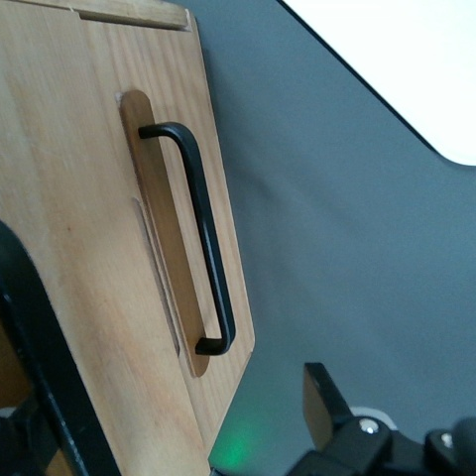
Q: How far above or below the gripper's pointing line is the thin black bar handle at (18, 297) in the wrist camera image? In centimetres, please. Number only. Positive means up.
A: 4.4
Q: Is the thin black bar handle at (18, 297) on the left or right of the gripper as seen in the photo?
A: left
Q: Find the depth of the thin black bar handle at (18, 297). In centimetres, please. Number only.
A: 10.2
